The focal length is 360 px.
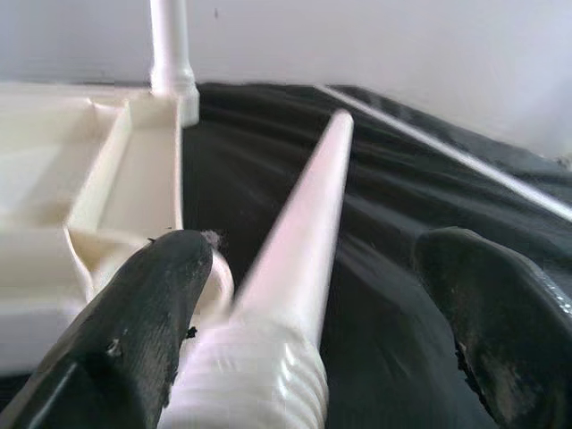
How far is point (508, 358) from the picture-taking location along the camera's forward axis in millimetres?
65

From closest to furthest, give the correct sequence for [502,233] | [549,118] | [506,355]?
[506,355] < [502,233] < [549,118]

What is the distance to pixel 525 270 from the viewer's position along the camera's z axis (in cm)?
6.8

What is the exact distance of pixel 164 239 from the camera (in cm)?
8.7

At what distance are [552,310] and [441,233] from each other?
0.035 m

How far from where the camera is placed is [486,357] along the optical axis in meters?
0.070

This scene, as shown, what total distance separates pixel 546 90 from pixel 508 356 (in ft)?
3.252

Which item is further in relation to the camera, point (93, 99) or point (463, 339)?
point (93, 99)

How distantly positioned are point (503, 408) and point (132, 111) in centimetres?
34.8

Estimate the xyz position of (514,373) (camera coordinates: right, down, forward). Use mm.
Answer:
(41, 29, 64)

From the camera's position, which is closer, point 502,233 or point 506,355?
point 506,355

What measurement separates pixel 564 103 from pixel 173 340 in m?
1.072

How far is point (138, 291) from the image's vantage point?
65mm

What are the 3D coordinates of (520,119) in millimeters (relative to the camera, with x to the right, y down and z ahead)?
(544, -211, 831)

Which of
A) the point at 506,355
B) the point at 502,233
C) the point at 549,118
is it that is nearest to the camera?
the point at 506,355

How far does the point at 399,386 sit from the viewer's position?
134 millimetres

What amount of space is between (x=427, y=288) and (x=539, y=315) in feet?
0.120

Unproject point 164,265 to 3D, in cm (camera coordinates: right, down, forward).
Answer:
(-2.5, 1.1, 7.4)

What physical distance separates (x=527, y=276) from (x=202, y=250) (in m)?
0.072

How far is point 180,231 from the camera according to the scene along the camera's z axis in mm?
94

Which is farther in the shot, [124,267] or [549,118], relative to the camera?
[549,118]

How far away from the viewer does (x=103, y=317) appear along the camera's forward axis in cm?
5.9

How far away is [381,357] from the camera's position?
5.71 inches
